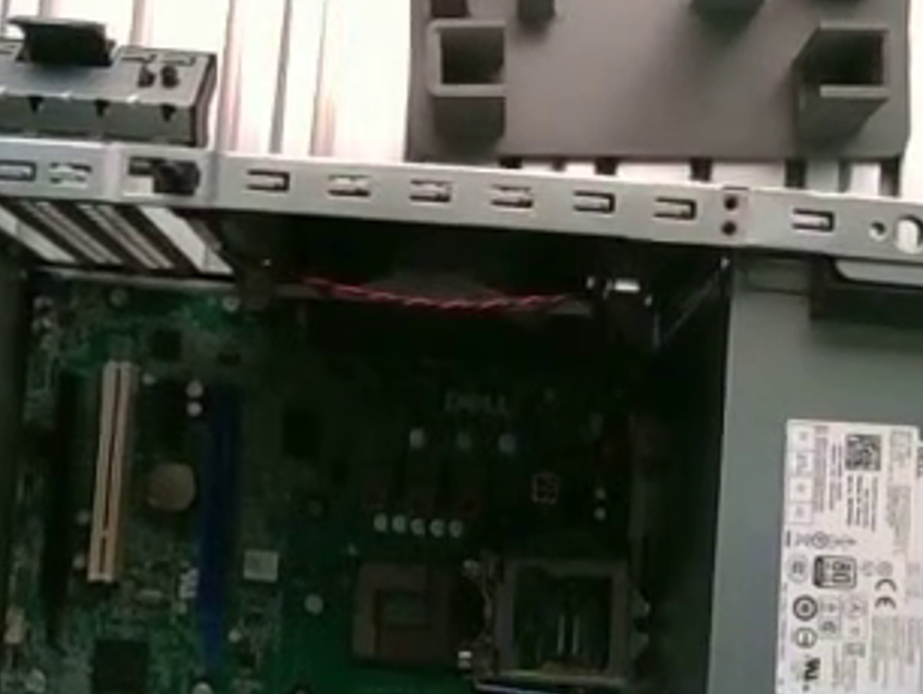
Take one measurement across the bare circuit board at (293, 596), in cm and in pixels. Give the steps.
Real span ≈ 24.4 cm
Endpoints: (11, 573), (636, 625)
Span in pixels = √((636 - 11)² + (625 - 573)²) = 627 px
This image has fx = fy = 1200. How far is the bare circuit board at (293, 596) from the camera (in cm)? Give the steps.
Depth = focal length × real span / span in pixels = 1200 × 24.4 / 627 = 46.7 cm
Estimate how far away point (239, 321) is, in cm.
47.3
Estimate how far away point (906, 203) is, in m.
0.323
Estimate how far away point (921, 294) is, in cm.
32.5
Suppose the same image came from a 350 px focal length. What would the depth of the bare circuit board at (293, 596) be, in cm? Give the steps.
Depth = focal length × real span / span in pixels = 350 × 24.4 / 627 = 13.6 cm
